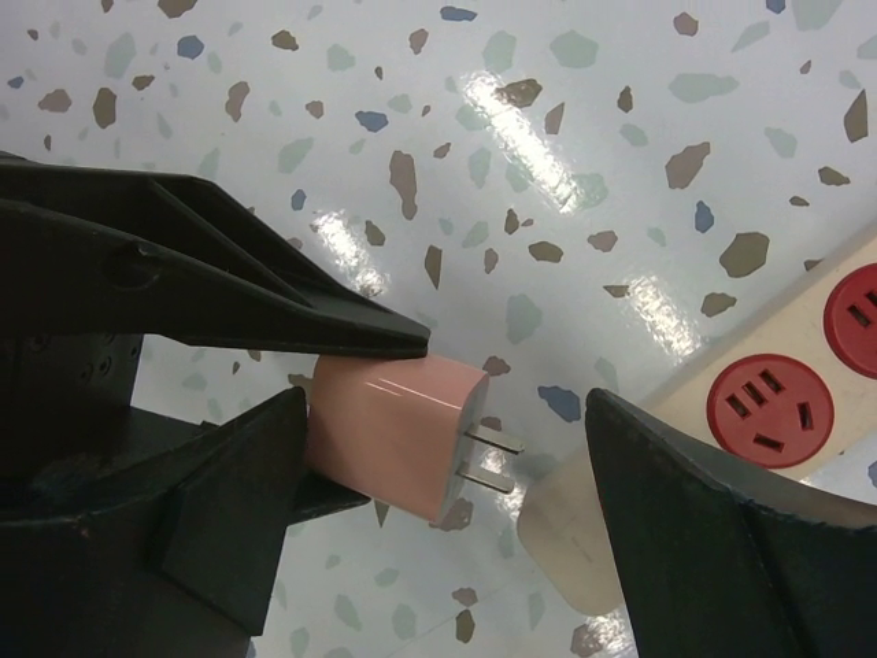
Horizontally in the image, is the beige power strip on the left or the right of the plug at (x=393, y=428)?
right
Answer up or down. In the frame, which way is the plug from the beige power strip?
up
